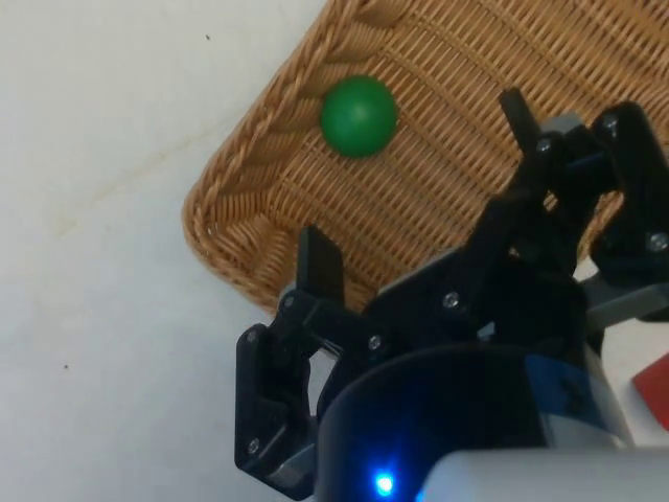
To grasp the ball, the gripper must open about 4.7 cm.
